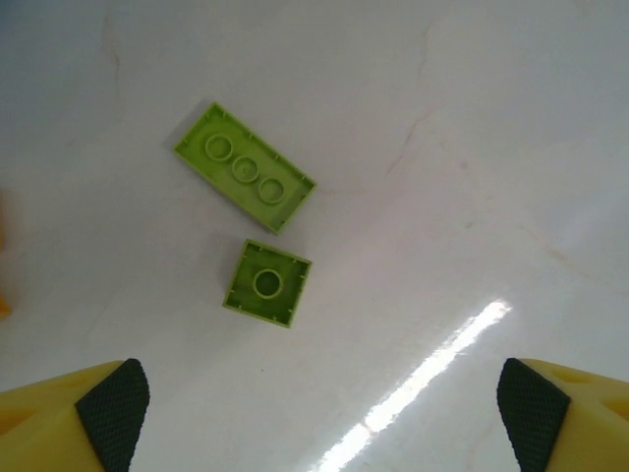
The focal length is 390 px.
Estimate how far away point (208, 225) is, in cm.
19.2
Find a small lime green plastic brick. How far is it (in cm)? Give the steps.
Pixel: (219, 147)
Opposite edges: (193, 127), (296, 209)
Span in pixels = sqrt((296 - 193)**2 + (209 - 127)**2) = 132 px
True span ~ 6.3 cm
Depth = focal length * true span / span in pixels = 390 * 6.3 / 132 = 18.6 cm
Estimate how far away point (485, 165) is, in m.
0.215
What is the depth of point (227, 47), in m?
0.201
